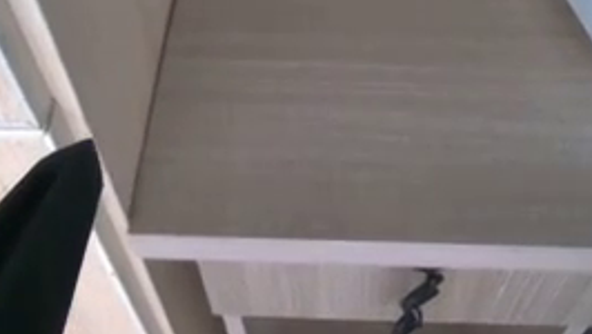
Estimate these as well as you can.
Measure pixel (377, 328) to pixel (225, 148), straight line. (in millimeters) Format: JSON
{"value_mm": 647}
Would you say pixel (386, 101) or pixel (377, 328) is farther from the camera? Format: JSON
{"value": "pixel (377, 328)"}
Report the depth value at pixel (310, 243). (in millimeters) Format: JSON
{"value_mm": 411}
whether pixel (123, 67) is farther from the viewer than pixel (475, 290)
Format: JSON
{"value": false}
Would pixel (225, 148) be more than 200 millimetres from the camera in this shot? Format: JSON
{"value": true}
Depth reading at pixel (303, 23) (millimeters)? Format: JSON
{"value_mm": 508}
